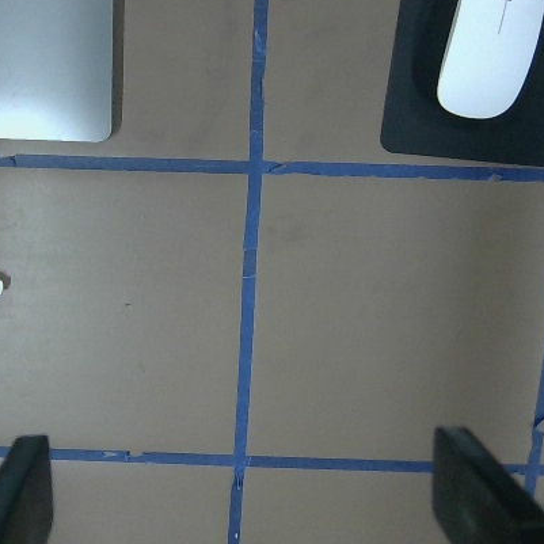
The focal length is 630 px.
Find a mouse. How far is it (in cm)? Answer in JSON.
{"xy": [494, 34], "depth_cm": 42.4}
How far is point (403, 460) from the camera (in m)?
0.51
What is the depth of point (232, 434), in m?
0.51
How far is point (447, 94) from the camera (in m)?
0.44
